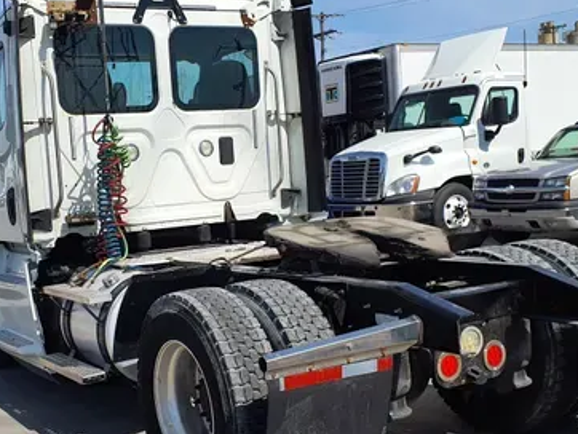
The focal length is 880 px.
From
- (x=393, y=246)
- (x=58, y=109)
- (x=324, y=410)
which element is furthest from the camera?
(x=58, y=109)

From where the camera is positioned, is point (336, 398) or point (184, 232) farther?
point (184, 232)

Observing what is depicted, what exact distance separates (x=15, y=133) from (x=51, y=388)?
6.72 ft

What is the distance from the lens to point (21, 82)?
5.66 meters

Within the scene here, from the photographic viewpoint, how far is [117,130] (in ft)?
19.7

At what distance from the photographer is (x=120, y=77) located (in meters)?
6.06

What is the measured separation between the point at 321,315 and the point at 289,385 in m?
0.60

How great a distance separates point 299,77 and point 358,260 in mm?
2333

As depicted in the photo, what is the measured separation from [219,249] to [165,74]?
4.34 feet

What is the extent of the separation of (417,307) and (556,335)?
1.03 m

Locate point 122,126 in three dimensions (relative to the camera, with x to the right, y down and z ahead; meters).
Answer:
(-1.16, -0.63, 6.05)

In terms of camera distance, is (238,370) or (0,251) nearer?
(238,370)

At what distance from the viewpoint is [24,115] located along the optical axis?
5.70m

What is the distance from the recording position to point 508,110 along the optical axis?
1442cm

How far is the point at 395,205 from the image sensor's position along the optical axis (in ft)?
44.3

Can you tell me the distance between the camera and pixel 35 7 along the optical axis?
5.73 m

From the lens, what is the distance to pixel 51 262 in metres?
6.12

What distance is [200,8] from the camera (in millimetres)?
6345

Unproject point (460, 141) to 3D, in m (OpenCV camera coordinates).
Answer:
(2.65, -1.18, 14.05)

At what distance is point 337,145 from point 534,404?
1396 centimetres

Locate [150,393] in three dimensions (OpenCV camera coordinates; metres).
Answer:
(-0.69, 0.88, 4.37)

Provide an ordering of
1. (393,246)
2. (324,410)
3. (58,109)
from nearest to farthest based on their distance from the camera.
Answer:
(324,410), (393,246), (58,109)

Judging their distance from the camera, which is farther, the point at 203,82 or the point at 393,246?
the point at 203,82
